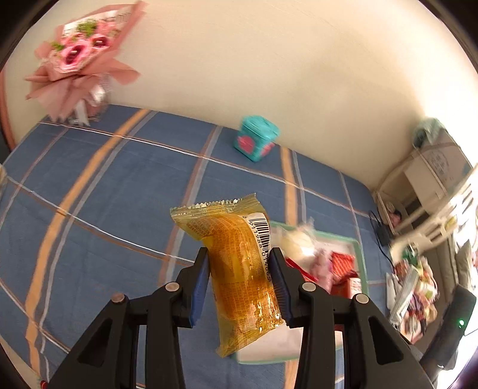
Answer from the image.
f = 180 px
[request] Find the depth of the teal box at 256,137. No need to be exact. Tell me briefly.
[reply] Close to 15 inches.
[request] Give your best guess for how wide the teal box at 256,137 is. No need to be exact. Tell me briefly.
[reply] Around 4 inches across.
